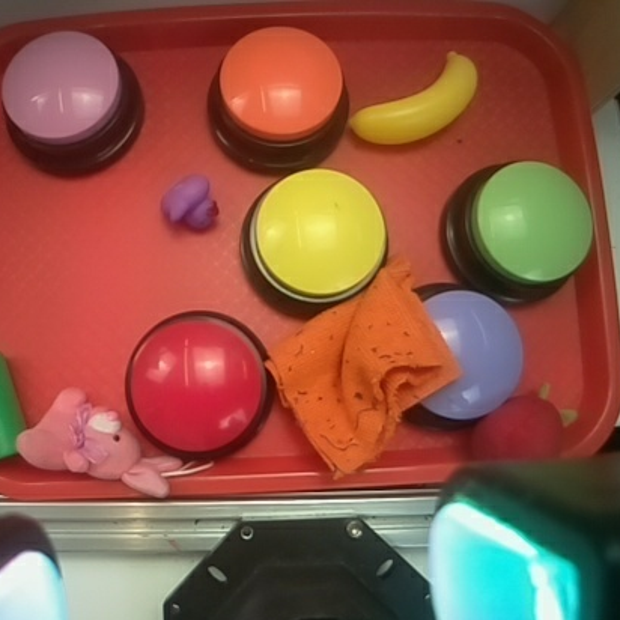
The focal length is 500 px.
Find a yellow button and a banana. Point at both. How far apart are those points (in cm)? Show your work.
Yellow button: at (319, 234), depth ≈ 27.0 cm
Banana: at (414, 109), depth ≈ 28.9 cm
Difference across the image ≈ 10.1 cm
Depth difference = 28.9 - 27.0 = 1.9 cm
Total distance = √(difference across the image² + depth difference²) = √(10.1² + 1.9²) = 10.3 cm
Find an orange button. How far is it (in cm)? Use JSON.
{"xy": [280, 86], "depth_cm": 27.7}
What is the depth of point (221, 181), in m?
0.307
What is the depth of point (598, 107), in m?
0.298
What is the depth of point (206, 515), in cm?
28.6
